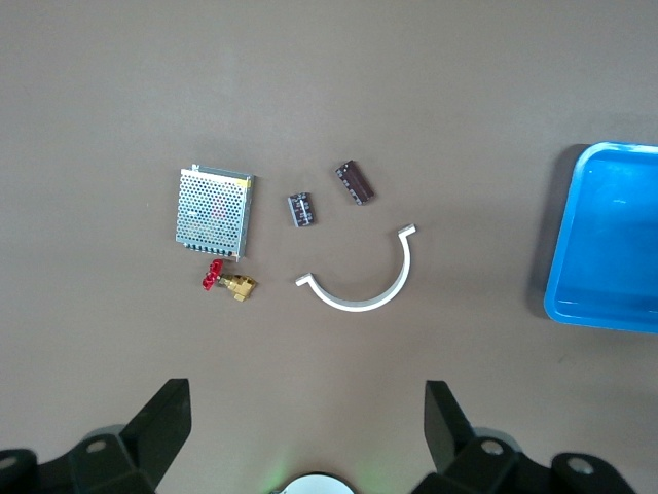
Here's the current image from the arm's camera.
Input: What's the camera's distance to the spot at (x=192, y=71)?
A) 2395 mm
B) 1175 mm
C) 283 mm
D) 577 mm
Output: D) 577 mm
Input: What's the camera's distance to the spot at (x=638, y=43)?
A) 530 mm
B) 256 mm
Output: A) 530 mm
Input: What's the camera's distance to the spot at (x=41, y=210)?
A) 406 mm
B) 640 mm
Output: B) 640 mm
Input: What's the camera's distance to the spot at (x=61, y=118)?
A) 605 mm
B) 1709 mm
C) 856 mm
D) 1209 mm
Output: A) 605 mm
